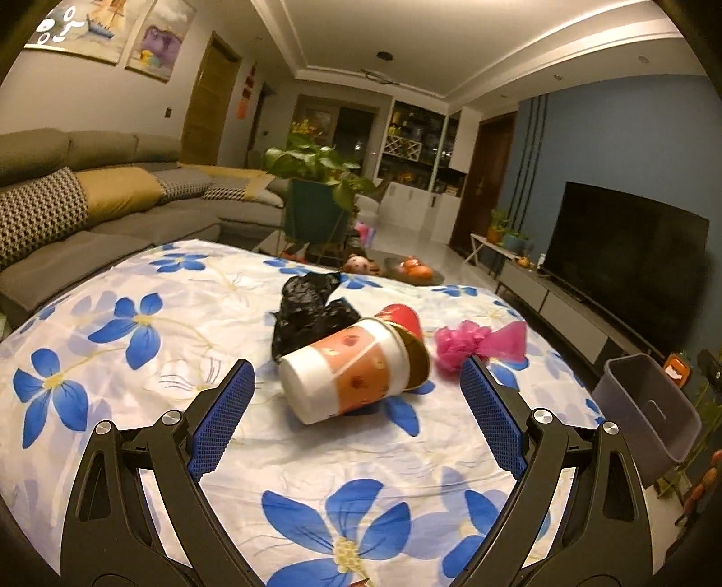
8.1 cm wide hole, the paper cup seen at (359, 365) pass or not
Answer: yes
